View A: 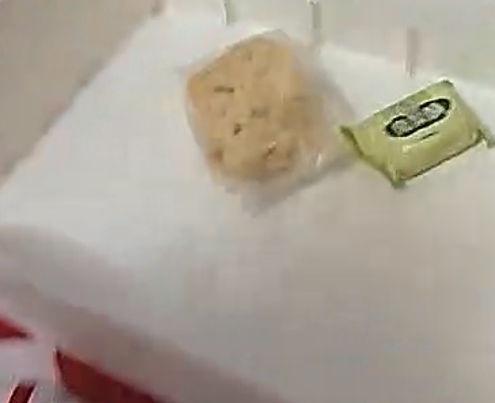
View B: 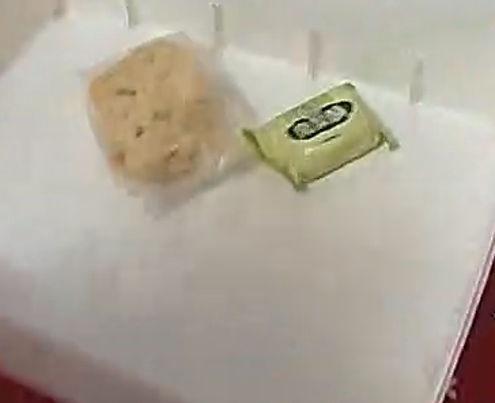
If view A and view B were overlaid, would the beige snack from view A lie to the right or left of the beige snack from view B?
Right
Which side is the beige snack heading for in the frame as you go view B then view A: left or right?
Right
